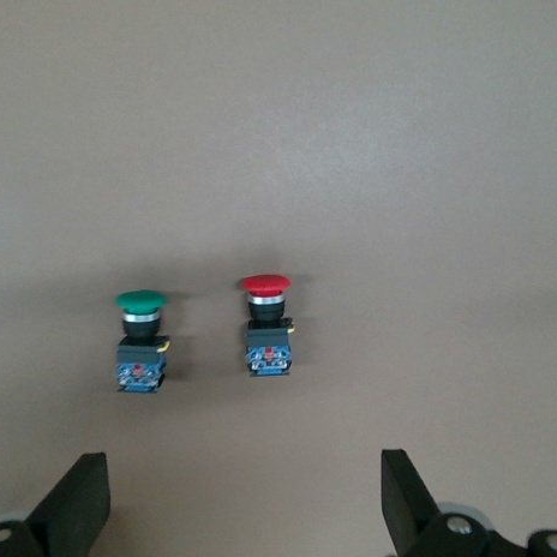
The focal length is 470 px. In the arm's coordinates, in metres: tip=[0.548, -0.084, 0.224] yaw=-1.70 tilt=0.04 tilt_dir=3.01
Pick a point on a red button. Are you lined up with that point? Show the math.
Red button: pixel (264, 324)
Spot straight below the gripper: (259, 323)
Offset right in the image: about 0.005 m
Offset up in the image: about -0.002 m
Image right, in the arm's axes = (cos(yaw), sin(yaw)) = (cos(-1.70), sin(-1.70)) = (-0.129, -0.992)
Image up, in the arm's axes = (-sin(yaw), cos(yaw)) = (0.992, -0.129)
Move = offset right * image right + offset up * image up = 0.005 * (-0.129, -0.992) + (-0.002) * (0.992, -0.129) = (-0.003, -0.005) m
New position = tip + move = (0.548, -0.084) + (-0.003, -0.005) = (0.545, -0.089) m
Distance to move = sqrt((-0.003)^2 + (-0.005)^2) = 0.006 m
Lined up (within 0.02 m)? 0.006 < 0.02, so yes
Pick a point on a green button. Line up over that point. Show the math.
Green button: pixel (139, 334)
Spot straight below the gripper: (259, 323)
Offset right in the image: about -0.094 m
Offset up in the image: about -0.006 m
Image right, in the arm's axes = (cos(yaw), sin(yaw)) = (cos(-1.70), sin(-1.70)) = (-0.129, -0.992)
Image up, in the arm's axes = (-sin(yaw), cos(yaw)) = (0.992, -0.129)
Move = offset right * image right + offset up * image up = -0.094 * (-0.129, -0.992) + (-0.006) * (0.992, -0.129) = (0.006, 0.094) m
New position = tip + move = (0.548, -0.084) + (0.006, 0.094) = (0.554, 0.010) m
Distance to move = sqrt(0.006^2 + 0.094^2) = 0.094 m
Lined up before moving (within 0.02 m)? 0.094 >= 0.02, so no
